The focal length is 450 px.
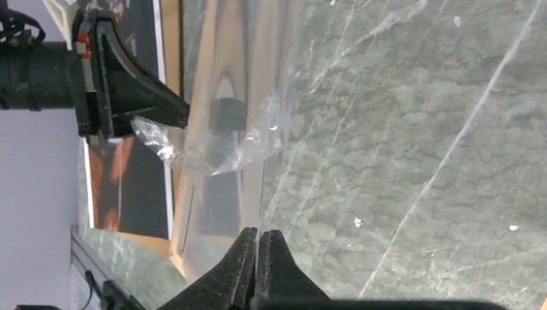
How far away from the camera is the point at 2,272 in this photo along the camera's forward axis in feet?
2.488

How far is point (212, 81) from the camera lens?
424 millimetres

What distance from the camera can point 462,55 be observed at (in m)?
0.232

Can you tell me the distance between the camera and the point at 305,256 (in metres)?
0.328

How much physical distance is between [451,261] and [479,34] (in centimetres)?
11.9

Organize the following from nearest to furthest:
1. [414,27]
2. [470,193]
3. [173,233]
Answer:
1. [470,193]
2. [414,27]
3. [173,233]

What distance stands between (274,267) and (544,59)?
0.171 metres

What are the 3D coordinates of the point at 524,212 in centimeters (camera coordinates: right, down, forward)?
(11.9, 2.7, 20.8)

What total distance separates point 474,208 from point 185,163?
30.5 cm

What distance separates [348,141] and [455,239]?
9.2 cm

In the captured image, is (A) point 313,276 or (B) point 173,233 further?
(B) point 173,233

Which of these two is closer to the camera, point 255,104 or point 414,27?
point 414,27

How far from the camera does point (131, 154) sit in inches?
22.60

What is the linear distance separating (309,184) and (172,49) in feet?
0.785

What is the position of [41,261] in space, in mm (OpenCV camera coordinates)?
(-416, 192, 797)

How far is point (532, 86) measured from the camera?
0.674 ft

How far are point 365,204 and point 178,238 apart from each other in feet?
0.854

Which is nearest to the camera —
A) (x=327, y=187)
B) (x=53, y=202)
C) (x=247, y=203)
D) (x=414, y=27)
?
(x=414, y=27)

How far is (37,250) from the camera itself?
787 mm

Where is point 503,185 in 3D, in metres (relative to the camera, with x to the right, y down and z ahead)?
(0.112, 0.015, 0.216)

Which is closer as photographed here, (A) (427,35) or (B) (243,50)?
(A) (427,35)

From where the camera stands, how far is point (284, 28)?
1.119ft

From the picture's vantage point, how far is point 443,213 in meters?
0.242
